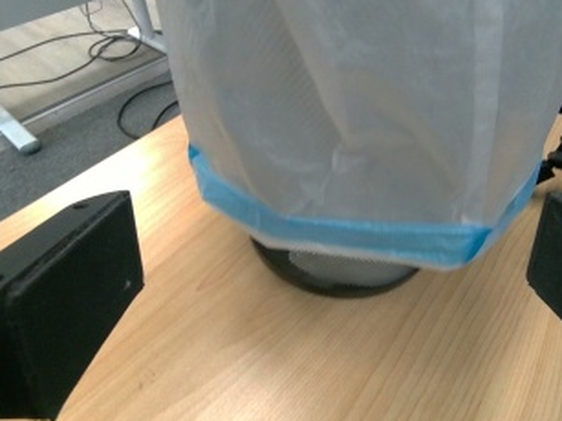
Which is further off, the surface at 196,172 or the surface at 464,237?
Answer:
the surface at 196,172
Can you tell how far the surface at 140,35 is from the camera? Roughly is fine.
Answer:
approximately 1.97 m
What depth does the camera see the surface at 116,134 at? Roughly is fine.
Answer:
approximately 1.52 m
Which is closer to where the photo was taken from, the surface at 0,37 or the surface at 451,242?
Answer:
the surface at 451,242
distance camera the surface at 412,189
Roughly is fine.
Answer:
approximately 0.18 m
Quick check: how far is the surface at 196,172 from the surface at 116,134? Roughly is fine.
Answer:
approximately 1.40 m
